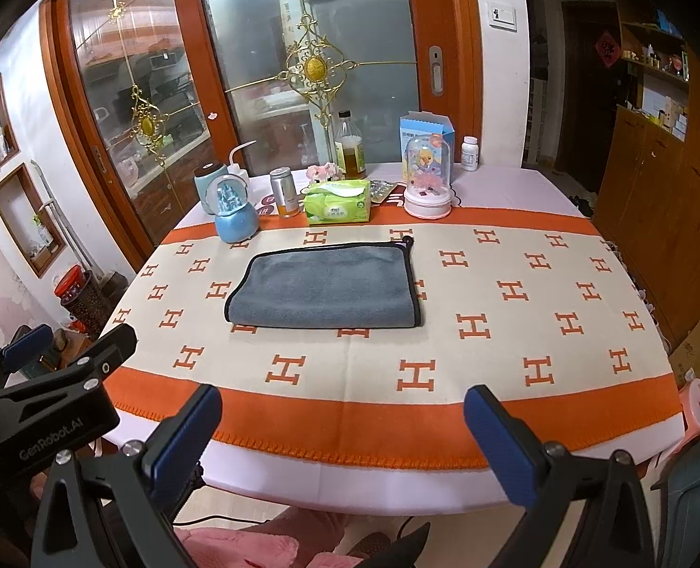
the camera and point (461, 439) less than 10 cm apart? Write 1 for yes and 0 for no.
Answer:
0
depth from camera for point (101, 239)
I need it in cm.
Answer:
about 113.3 cm
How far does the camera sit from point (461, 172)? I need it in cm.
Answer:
about 76.9 cm
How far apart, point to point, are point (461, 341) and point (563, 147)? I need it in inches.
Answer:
about 145.3 in
